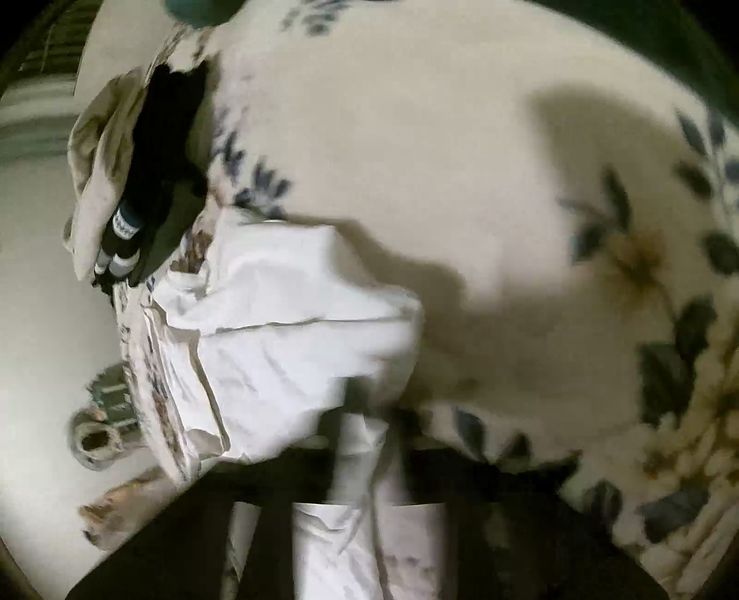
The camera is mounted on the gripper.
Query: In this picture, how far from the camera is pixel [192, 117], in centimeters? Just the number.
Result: 21.5
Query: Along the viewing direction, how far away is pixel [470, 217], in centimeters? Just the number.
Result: 8.3
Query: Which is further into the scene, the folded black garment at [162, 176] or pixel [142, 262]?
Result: pixel [142, 262]
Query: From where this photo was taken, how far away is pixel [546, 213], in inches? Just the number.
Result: 2.7
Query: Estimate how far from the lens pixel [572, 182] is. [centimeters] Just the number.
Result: 6.1
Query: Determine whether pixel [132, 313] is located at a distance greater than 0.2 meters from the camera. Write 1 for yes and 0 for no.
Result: 1
